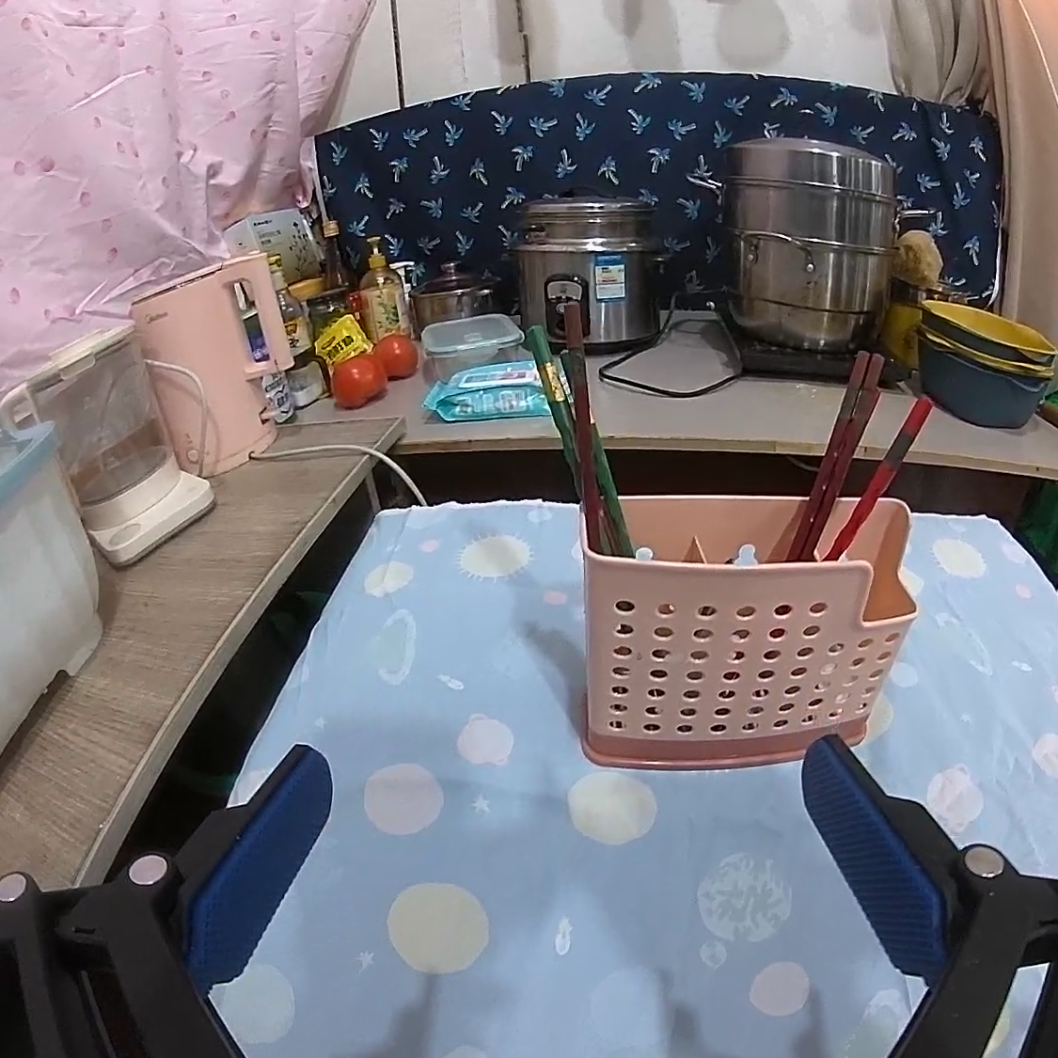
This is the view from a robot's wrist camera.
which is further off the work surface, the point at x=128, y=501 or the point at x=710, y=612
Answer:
point at x=710, y=612
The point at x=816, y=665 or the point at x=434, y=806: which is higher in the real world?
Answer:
point at x=816, y=665
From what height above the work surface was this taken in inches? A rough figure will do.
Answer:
12
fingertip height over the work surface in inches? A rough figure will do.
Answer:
7
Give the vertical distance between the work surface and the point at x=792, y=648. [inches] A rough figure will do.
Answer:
4
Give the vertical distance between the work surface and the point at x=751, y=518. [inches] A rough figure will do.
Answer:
5
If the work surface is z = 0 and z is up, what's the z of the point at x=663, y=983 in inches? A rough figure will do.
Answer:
0
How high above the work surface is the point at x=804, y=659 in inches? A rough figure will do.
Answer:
3
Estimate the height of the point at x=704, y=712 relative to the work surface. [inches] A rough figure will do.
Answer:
2
